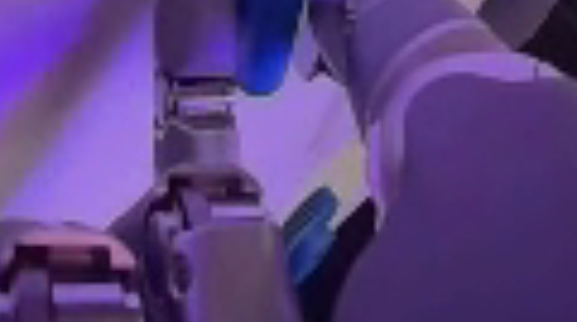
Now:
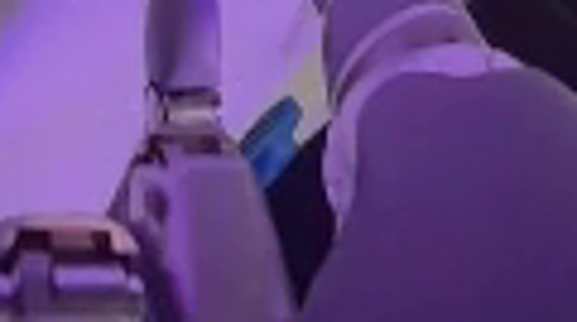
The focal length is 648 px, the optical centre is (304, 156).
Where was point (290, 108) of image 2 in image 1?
[325, 198]
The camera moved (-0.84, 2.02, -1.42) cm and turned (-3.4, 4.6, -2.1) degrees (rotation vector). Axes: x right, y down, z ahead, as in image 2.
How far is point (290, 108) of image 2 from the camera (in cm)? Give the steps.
In image 1: (325, 198)
Lens distortion: too large to triangulate
Estimated depth ~ 37.5 cm
